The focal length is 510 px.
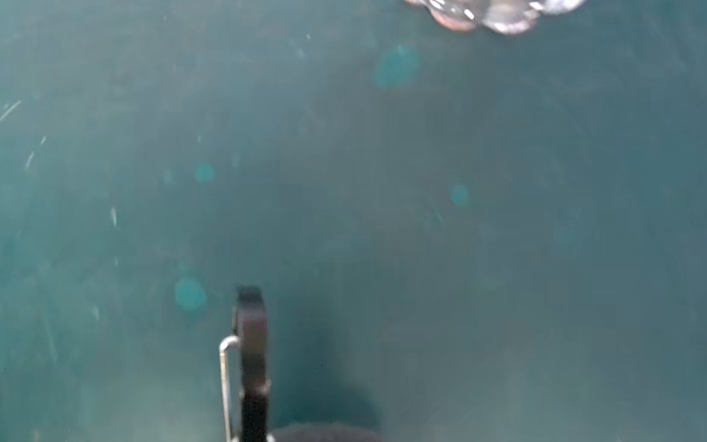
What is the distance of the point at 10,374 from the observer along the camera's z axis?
169 mm

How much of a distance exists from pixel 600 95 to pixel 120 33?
0.19 meters

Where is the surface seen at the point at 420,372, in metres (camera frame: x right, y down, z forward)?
(0.023, 0.052, 0.192)

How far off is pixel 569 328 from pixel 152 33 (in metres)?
0.20

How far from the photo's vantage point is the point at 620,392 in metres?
0.20

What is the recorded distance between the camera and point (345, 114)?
21.3cm

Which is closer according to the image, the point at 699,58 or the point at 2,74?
the point at 2,74

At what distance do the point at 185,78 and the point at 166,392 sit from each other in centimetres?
12.0

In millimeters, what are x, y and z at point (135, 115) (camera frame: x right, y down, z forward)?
(-91, -41, 202)

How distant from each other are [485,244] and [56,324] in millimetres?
167

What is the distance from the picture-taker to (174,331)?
0.600 ft

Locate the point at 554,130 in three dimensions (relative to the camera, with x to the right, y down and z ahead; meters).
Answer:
(0.072, -0.030, 0.223)

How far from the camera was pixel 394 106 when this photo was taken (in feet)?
0.71

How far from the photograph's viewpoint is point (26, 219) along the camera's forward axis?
18.5cm

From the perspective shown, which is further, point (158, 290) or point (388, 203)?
point (388, 203)

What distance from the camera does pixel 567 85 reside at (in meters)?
0.23

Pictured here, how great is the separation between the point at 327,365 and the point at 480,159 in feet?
0.31

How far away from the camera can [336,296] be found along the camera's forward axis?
0.20 m

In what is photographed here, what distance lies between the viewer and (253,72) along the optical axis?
21.3 centimetres

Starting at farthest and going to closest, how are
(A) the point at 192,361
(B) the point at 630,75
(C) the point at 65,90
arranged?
(B) the point at 630,75
(C) the point at 65,90
(A) the point at 192,361

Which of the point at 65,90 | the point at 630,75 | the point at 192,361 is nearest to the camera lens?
the point at 192,361

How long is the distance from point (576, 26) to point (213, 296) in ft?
0.56
